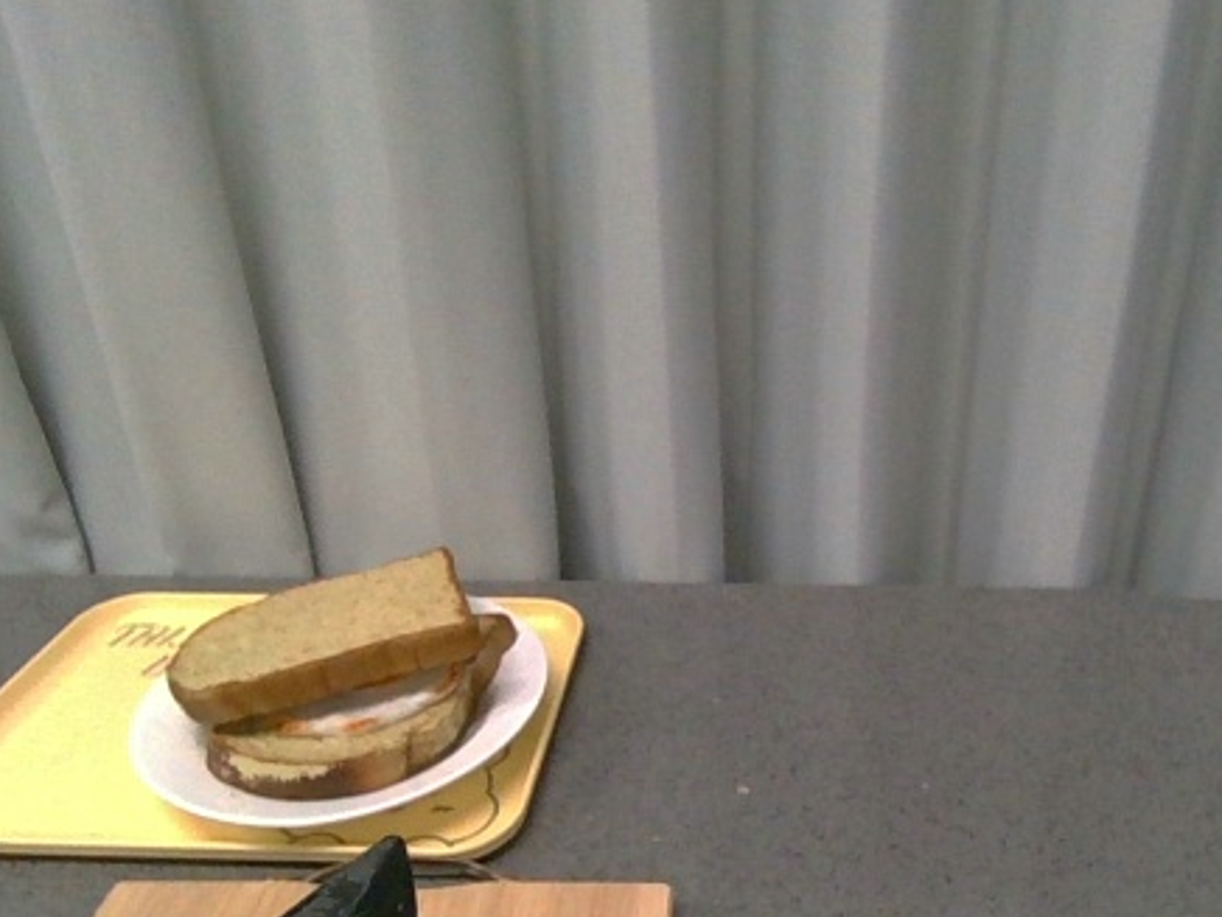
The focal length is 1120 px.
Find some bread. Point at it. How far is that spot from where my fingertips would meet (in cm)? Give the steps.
Where the fingertips would meet: at (845, 868), depth ≈ 10.0 cm
Bread: at (343, 632), depth ≈ 52.5 cm
Ahead = object depth − fingertip depth = 52.5 − 10.0 = 42.5 cm
Right of the fingertips ≈ -20.3 cm
Down from the fingertips ≈ -1.5 cm
Total distance = √(ahead² + right² + down²) = √(42.5² + (-20.3)² + (-1.5)²) = 47.1 cm
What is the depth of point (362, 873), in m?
0.091
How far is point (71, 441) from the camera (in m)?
0.712
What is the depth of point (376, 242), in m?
0.622
